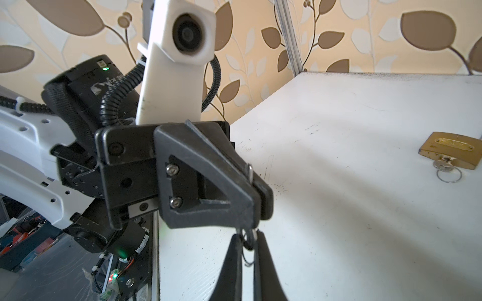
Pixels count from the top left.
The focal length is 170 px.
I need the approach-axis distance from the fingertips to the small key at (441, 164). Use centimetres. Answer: 14
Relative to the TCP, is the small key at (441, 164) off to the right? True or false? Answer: True.
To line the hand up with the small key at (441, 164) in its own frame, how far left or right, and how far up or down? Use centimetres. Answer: 28 right, then 5 down
